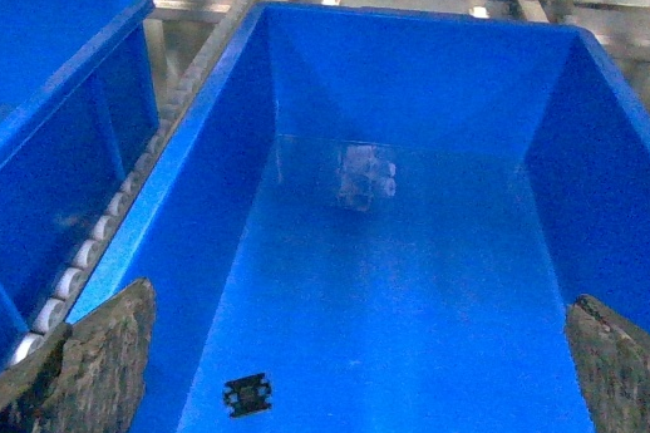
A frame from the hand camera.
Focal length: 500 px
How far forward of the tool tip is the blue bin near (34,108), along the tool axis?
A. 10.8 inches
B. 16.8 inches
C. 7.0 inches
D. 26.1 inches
A. 10.8 inches

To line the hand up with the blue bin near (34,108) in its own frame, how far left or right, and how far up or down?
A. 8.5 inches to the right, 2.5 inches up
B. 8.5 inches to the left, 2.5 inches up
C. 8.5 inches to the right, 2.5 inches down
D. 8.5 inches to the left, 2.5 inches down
D. 8.5 inches to the left, 2.5 inches down

